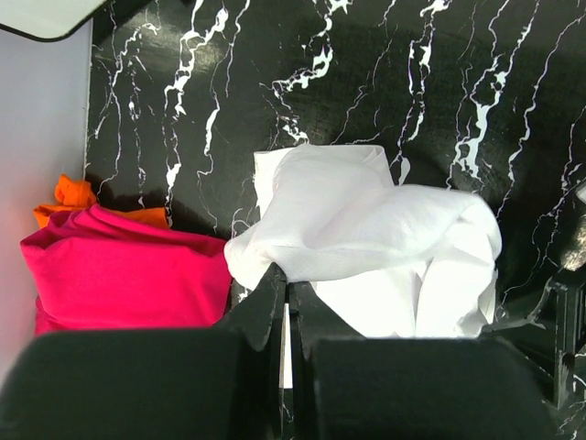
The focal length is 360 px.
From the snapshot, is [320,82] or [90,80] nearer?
[320,82]

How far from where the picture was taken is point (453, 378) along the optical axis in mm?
31

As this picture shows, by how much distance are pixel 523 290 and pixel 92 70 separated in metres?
0.493

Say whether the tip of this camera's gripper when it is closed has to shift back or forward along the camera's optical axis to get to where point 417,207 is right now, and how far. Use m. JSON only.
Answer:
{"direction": "forward", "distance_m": 0.058}

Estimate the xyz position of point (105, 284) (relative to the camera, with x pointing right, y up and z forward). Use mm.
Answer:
(-195, -63, 367)

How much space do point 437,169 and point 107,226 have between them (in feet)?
1.064

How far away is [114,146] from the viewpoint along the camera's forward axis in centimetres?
39.6

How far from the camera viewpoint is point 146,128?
0.382 meters

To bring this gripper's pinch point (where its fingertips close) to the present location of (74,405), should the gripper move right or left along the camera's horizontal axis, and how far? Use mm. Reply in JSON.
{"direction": "left", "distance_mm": 17}

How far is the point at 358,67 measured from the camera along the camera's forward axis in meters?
0.322

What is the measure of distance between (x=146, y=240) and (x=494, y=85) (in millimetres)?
355

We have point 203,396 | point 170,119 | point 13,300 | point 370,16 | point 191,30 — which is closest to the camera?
point 203,396

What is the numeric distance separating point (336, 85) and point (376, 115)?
47mm

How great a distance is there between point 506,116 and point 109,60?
0.393 m

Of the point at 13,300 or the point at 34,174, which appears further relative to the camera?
the point at 13,300

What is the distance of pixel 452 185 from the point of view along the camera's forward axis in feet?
1.081

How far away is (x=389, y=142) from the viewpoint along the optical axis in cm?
33.2

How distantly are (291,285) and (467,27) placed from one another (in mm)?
296

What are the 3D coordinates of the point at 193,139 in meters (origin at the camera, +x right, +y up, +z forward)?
(-0.106, 0.088, 0.374)

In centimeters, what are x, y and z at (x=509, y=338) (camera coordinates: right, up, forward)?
(16.5, -8.8, 27.1)

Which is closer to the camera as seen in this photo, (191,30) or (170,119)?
(191,30)

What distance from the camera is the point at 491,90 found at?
0.303 meters

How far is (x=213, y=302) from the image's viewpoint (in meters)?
0.383

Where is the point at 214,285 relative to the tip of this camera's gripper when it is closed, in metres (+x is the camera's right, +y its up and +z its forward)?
(-0.082, -0.046, 0.227)

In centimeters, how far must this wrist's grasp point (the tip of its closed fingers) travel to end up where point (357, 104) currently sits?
23.1

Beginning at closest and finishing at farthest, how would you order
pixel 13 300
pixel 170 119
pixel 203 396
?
1. pixel 203 396
2. pixel 170 119
3. pixel 13 300

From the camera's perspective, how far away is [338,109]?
33.5 cm
